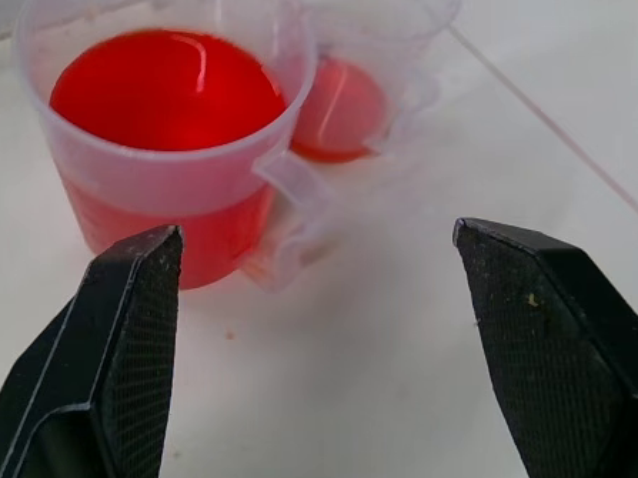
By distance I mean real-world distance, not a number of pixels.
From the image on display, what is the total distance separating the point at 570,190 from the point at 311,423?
191 millimetres

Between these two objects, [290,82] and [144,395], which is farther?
[290,82]

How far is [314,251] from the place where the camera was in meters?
0.261

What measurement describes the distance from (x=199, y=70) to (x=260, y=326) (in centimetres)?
10.7

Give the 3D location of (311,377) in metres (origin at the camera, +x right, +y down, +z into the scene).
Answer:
(-0.003, 0.056, 0.233)

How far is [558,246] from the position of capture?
8.2 centimetres

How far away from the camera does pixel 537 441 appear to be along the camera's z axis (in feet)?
0.263

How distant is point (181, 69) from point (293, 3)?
4.8 centimetres

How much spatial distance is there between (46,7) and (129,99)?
0.040 meters

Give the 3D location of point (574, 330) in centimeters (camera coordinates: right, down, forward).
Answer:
(3.0, 1.1, 7.0)

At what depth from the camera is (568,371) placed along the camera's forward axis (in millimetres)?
71

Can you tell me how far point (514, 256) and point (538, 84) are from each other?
0.982 feet

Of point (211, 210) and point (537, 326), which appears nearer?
point (537, 326)

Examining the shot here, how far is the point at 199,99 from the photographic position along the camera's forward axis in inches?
8.16

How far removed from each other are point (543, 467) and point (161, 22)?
18.8 centimetres

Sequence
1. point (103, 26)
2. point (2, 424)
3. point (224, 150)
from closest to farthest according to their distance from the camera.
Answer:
point (2, 424), point (224, 150), point (103, 26)

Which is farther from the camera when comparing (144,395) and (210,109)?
(210,109)

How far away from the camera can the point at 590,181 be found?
0.320 meters

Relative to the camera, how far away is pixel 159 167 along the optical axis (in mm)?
149

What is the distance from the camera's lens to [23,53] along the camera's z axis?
16.1cm

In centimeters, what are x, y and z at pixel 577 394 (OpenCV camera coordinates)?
(3.0, 1.8, 7.0)

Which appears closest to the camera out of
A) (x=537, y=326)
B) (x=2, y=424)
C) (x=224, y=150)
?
(x=2, y=424)

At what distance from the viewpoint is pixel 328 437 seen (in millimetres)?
223
